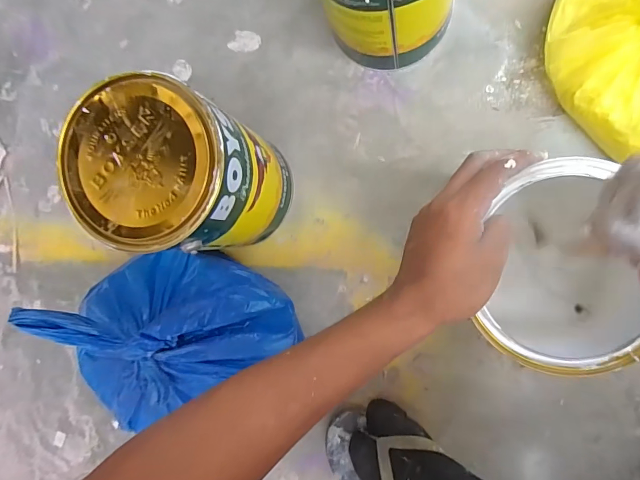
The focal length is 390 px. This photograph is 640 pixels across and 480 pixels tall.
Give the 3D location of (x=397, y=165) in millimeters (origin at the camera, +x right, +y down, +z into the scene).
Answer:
(107, -101, 516)

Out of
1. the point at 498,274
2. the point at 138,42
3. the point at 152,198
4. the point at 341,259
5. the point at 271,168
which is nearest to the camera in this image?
the point at 498,274

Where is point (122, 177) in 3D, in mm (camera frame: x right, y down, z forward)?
(-180, -57, 367)

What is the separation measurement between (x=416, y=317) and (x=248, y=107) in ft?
1.308

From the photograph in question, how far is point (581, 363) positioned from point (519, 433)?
257 millimetres

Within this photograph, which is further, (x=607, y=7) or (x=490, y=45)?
(x=490, y=45)

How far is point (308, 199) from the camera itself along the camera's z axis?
54.1 cm

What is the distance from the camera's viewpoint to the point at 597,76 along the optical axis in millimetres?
389

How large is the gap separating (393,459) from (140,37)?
0.698m

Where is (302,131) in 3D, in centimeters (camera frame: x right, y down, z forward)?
(-2.3, -15.1, 53.6)

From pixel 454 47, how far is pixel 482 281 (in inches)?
14.25

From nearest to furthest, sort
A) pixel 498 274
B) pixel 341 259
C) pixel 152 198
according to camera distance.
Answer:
1. pixel 498 274
2. pixel 152 198
3. pixel 341 259

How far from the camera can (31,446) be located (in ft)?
2.193

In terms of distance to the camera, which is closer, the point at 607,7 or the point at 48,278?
the point at 607,7

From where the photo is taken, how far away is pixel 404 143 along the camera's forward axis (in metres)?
0.513

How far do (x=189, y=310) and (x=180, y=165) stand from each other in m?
0.178

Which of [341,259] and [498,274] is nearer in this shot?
[498,274]

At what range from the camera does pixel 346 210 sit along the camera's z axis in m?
0.532

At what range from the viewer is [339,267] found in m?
0.532

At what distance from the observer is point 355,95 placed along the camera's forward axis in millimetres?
527

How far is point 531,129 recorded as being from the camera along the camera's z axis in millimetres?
470

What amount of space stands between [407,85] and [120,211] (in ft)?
1.240

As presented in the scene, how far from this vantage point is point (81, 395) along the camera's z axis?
635mm
